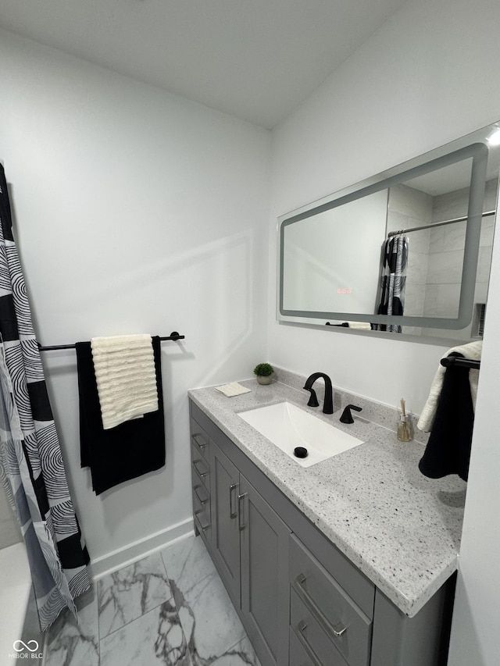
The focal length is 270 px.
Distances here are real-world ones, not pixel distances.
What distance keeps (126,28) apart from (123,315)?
1116 mm

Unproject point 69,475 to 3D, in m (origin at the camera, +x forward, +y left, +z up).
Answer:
(1.27, 0.85, -0.67)

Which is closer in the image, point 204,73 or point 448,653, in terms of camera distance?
point 448,653

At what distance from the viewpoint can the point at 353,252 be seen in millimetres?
1187

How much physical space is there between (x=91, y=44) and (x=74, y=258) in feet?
2.76

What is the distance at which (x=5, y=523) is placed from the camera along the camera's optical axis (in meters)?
1.20

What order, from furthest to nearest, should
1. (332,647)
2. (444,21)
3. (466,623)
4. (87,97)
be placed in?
(87,97) → (444,21) → (332,647) → (466,623)

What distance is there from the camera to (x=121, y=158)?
1.25m

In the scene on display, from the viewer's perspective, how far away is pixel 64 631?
116cm

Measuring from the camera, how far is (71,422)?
125cm

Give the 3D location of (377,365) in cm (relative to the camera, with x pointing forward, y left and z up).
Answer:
(113, -54, -13)

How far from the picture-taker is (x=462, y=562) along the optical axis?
0.55m

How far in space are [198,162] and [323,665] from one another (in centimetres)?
196

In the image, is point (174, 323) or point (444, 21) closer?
point (444, 21)

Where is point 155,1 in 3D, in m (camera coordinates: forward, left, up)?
(0.92, 0.32, 1.14)

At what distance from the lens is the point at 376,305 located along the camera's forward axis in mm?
1101

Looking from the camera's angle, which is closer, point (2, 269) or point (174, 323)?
point (2, 269)

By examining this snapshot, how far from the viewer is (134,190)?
1288 millimetres

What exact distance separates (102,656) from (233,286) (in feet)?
5.64

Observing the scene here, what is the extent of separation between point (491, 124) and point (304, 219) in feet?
2.53

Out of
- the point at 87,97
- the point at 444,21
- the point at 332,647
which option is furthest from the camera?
the point at 87,97

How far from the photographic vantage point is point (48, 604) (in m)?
1.12

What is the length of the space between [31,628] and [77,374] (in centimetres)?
95
